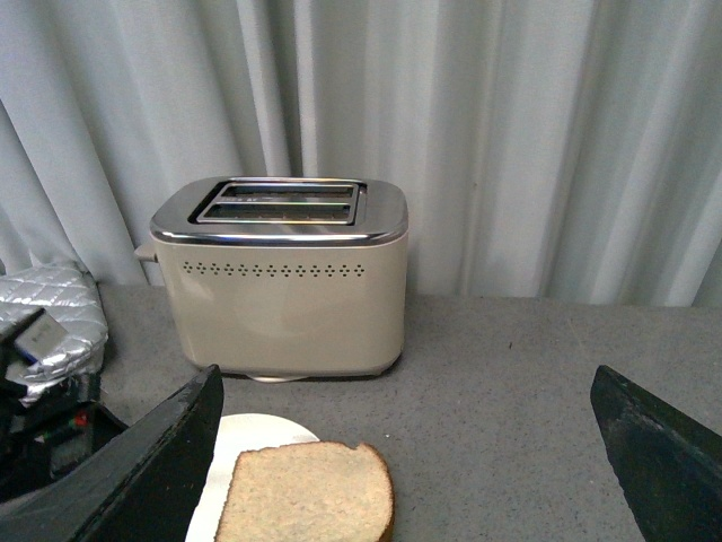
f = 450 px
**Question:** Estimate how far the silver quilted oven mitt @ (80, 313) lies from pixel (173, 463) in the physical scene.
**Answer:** 558 millimeters

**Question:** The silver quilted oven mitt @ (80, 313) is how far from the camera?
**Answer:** 542 millimeters

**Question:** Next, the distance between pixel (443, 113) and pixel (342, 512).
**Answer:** 435 millimeters

